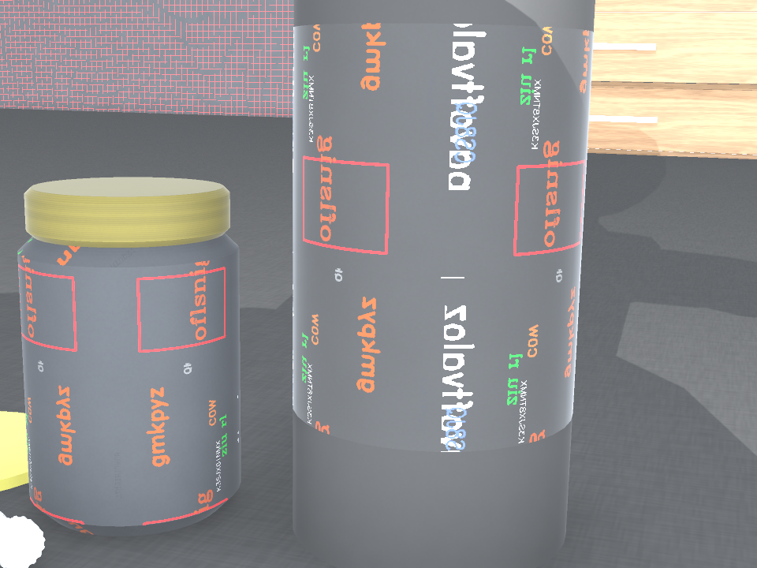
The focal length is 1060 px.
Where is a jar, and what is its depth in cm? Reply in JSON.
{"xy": [130, 353], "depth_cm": 31.1}
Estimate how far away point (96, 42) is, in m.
3.665
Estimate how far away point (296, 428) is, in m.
0.324
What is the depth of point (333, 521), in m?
0.308
